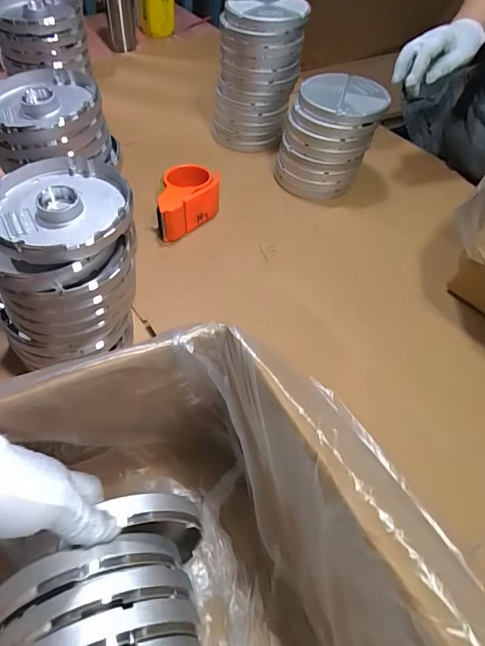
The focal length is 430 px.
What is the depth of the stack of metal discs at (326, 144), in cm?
72.2
